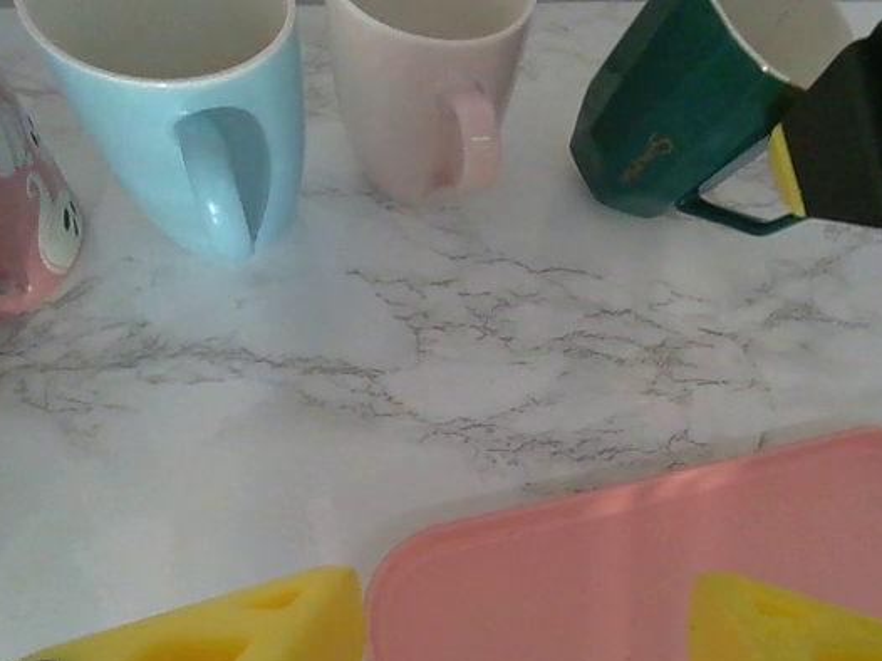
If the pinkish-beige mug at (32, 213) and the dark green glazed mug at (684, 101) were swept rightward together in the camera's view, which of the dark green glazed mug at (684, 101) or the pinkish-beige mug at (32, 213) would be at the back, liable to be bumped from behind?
the pinkish-beige mug

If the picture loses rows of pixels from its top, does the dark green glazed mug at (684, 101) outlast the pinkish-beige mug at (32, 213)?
no

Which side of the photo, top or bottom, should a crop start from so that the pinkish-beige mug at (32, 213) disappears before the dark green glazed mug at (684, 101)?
bottom

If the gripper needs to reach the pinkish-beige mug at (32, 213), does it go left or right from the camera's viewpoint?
left

